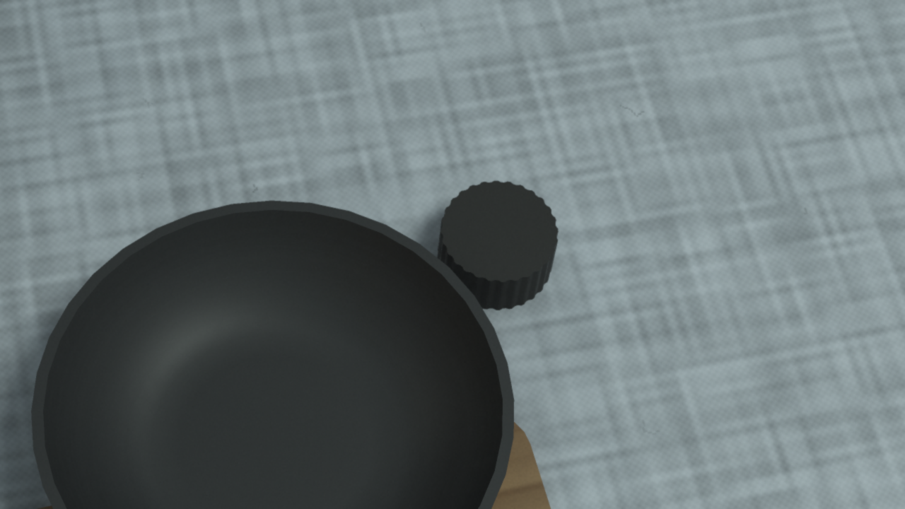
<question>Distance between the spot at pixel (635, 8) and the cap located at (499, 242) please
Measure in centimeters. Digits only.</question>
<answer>10.7</answer>
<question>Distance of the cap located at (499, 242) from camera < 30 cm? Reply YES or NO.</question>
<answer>NO</answer>
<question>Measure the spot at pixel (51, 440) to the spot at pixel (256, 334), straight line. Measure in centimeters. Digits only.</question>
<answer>6.8</answer>
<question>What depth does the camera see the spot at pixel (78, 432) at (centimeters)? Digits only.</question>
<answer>53.6</answer>
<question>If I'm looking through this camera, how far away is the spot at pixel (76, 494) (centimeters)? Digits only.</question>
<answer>52.3</answer>
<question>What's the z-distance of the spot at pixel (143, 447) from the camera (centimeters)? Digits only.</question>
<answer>54.7</answer>
